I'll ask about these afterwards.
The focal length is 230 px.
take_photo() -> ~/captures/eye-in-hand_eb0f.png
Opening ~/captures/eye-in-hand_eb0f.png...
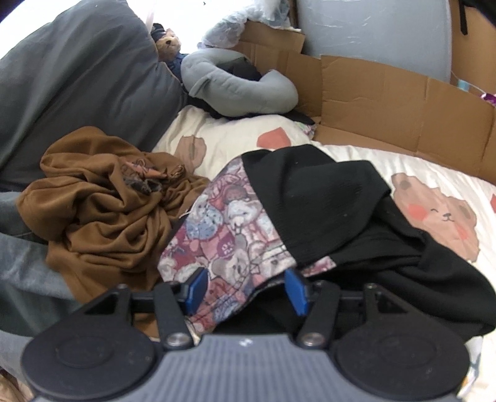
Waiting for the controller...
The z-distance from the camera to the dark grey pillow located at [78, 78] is 25 cm.
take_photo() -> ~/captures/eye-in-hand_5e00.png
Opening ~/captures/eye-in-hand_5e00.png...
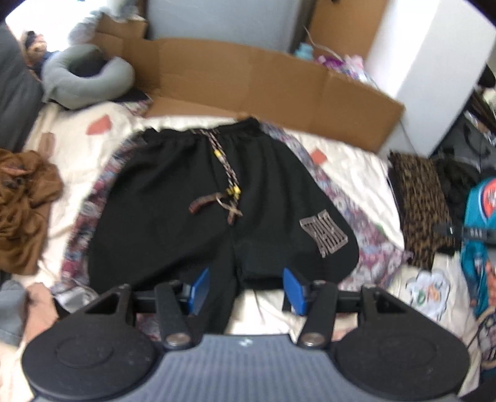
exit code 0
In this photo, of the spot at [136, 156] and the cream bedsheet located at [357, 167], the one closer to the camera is the spot at [136, 156].
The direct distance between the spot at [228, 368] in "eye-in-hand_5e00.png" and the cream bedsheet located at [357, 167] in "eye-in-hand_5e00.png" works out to 62 cm.
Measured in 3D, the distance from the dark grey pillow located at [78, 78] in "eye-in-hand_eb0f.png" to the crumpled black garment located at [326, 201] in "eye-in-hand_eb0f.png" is 42 cm.
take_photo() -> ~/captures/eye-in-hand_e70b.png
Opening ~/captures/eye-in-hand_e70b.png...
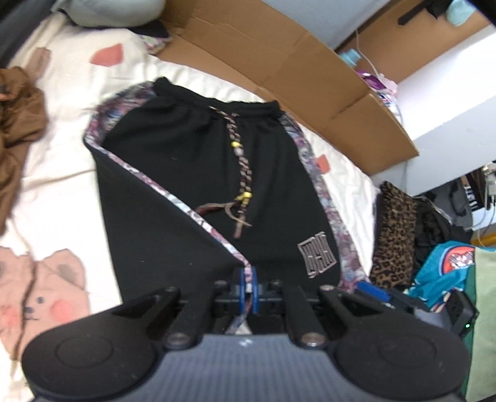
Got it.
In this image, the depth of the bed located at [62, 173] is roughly 25 cm.
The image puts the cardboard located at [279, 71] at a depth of 48 cm.
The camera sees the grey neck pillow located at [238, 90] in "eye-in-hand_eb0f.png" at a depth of 41 cm.
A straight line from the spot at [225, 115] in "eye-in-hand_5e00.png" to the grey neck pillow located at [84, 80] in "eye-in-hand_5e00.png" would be 42 cm long.
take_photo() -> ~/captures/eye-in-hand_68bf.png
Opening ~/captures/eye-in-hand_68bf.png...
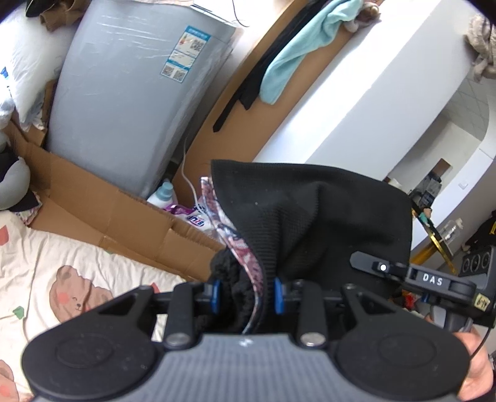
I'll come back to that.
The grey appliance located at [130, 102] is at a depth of 47 cm.
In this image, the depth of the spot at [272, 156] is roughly 71 cm.
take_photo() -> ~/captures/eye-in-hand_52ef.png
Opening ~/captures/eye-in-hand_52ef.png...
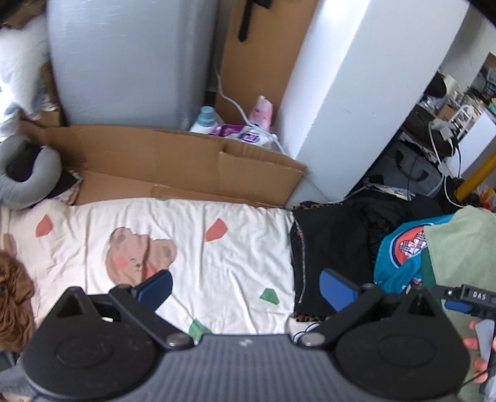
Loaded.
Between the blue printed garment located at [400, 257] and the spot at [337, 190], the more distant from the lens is the spot at [337, 190].
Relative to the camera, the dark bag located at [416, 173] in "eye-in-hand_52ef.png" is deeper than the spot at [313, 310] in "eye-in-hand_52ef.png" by 21 cm.
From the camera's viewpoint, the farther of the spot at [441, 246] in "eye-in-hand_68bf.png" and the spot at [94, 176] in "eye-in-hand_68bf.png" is the spot at [441, 246] in "eye-in-hand_68bf.png".
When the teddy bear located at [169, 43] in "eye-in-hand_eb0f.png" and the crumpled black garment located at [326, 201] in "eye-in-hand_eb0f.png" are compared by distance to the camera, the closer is the crumpled black garment.
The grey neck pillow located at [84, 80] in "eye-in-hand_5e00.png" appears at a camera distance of 39 cm.
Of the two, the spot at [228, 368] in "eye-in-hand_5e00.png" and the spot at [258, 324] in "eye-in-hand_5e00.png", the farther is the spot at [258, 324] in "eye-in-hand_5e00.png".
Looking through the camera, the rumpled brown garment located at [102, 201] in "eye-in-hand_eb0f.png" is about 21 cm away.
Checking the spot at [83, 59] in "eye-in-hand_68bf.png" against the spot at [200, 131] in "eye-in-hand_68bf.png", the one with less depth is the spot at [83, 59] in "eye-in-hand_68bf.png".
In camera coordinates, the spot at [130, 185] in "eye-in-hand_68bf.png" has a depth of 64 cm.
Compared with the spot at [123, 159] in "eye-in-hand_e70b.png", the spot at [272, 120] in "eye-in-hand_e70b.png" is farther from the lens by 16 cm.
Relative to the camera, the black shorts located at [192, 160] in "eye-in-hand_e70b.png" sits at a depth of 35 cm.
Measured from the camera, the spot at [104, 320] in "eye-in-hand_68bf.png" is 6 cm away.
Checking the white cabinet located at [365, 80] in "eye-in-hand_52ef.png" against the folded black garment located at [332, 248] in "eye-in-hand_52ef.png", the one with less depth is the white cabinet.
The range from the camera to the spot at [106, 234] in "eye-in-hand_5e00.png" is 34 cm.
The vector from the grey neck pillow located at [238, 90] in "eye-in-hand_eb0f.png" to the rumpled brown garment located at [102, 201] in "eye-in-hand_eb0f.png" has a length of 34 cm.
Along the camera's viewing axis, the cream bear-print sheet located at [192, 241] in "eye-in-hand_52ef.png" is 60 cm out.
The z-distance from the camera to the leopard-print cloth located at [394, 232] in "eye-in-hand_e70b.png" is 51 cm.
